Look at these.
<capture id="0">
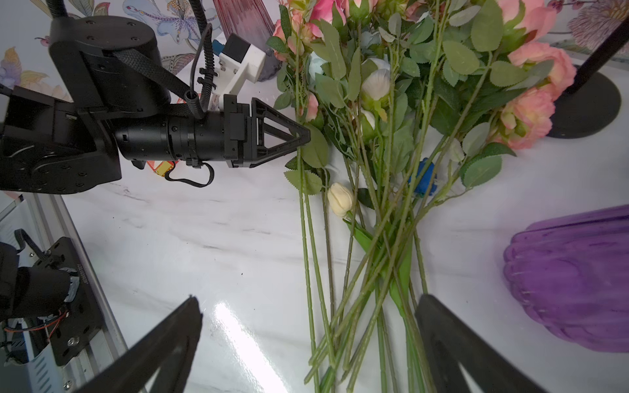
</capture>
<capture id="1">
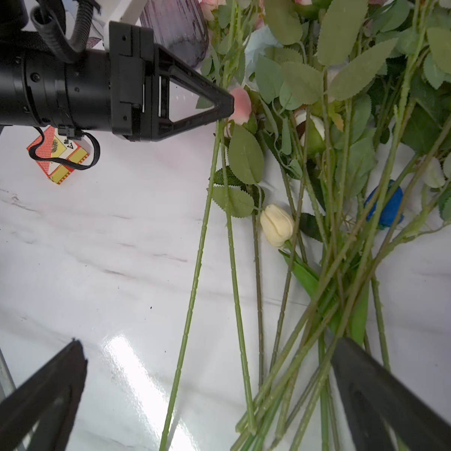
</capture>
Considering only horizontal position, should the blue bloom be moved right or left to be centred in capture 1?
left
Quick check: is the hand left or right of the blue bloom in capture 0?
left
